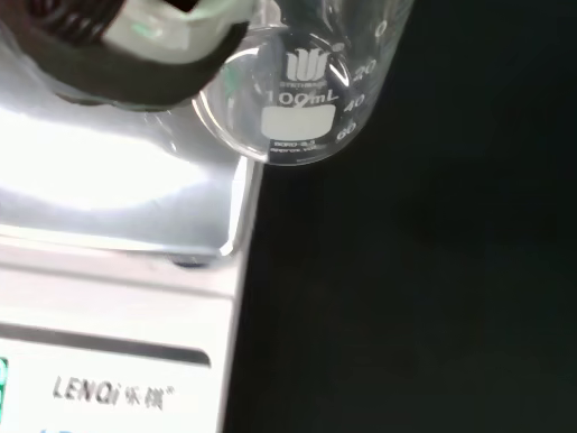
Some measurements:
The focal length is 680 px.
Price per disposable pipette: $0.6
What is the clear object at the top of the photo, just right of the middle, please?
A glass beaker
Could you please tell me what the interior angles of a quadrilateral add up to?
The interior angles of a quadrilateral add up to 360 degrees.
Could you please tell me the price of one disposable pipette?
$0.6
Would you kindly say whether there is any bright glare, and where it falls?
Yes, on the shiny metal surface at left
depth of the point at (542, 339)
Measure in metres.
About 0.311 meters.
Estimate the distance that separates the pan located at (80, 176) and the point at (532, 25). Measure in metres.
About 0.251 meters.
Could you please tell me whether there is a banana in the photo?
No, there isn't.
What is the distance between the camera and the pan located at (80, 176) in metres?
About 0.280 meters.
